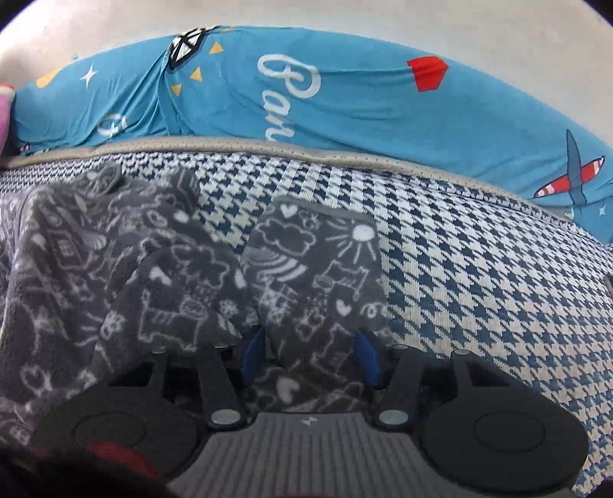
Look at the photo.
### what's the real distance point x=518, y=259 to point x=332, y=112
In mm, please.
~278 millimetres

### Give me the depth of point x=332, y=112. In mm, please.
~321 millimetres

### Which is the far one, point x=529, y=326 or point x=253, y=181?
Point x=253, y=181

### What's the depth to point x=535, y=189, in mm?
~328 millimetres

